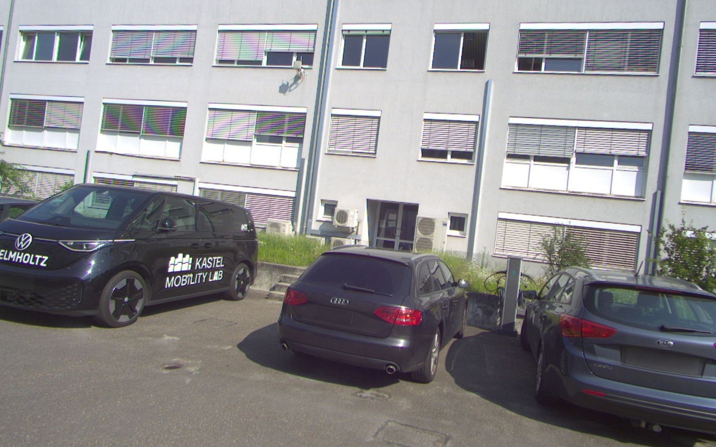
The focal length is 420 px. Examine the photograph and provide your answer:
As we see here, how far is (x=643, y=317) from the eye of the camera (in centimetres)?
373

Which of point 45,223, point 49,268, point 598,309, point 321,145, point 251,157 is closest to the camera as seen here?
point 598,309

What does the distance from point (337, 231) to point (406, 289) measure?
11129 millimetres

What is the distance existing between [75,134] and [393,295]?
66.8ft

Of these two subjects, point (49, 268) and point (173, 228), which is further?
point (173, 228)

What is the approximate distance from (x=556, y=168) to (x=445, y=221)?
13.0ft

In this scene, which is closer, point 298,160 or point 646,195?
point 646,195

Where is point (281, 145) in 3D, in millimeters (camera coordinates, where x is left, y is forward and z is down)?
(2904, 16492, -2880)

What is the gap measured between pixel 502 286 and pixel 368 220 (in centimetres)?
732

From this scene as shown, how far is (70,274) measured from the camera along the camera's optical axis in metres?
5.20

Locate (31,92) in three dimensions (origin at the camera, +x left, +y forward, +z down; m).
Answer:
(14.68, 20.14, -5.67)

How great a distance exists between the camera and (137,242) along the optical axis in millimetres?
5908

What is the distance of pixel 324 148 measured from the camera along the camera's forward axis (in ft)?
51.8

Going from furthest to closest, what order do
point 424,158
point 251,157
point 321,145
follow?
point 424,158
point 251,157
point 321,145

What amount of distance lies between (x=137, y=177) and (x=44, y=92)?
20.9 feet

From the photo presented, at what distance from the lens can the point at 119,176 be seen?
1839 centimetres

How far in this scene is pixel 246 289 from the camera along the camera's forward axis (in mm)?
8906

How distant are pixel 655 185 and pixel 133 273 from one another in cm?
1396

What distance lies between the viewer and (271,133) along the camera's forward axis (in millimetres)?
16563

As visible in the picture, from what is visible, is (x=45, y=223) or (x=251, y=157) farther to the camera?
(x=251, y=157)

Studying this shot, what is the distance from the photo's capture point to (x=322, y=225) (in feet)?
51.2

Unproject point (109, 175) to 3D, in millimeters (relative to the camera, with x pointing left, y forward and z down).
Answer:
(10456, 18560, -1950)

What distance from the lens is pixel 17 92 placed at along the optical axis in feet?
66.8
